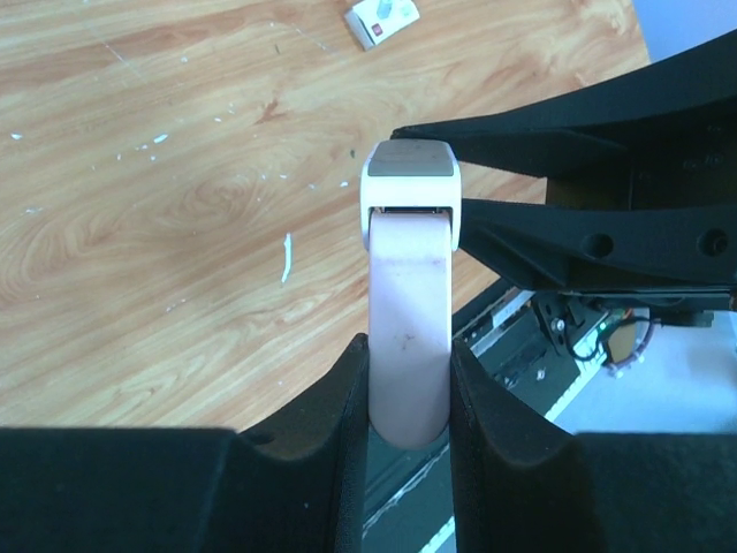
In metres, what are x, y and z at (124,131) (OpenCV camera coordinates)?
(-0.143, -0.085, 0.306)

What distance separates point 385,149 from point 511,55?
1.248 feet

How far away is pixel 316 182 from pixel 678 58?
0.847 feet

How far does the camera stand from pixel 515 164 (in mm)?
198

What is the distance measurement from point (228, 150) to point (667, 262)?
277 mm

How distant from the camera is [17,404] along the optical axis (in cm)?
27.5

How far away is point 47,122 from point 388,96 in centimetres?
23.0

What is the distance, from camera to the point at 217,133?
1.091 ft

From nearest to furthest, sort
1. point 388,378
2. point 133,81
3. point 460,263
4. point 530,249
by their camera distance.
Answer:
point 388,378 < point 530,249 < point 133,81 < point 460,263

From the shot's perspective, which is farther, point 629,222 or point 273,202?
point 273,202

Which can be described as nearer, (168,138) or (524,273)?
(524,273)

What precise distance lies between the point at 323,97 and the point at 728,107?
283 mm

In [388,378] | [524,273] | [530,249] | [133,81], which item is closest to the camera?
[388,378]

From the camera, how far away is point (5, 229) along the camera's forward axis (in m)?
0.28

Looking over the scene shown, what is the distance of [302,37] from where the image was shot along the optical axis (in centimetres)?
36.5

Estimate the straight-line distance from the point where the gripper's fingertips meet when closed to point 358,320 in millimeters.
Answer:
229

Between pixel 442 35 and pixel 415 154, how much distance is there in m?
0.33

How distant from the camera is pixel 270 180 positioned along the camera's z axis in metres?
0.35

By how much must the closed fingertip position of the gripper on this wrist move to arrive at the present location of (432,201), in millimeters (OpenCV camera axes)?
(4, -40, -16)

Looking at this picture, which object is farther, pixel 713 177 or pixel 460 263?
pixel 460 263

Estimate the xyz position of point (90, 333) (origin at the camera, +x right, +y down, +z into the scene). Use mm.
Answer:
(-156, 32, 293)

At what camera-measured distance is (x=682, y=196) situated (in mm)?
156

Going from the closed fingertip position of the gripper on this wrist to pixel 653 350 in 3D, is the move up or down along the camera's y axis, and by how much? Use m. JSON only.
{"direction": "down", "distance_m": 0.069}

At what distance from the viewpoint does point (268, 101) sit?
35.1cm

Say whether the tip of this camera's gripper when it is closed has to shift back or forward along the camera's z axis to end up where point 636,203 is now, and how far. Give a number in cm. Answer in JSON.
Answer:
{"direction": "forward", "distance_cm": 2.5}

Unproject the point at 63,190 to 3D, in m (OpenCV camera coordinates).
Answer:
(-0.168, -0.048, 0.290)

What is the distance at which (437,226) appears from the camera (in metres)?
0.13
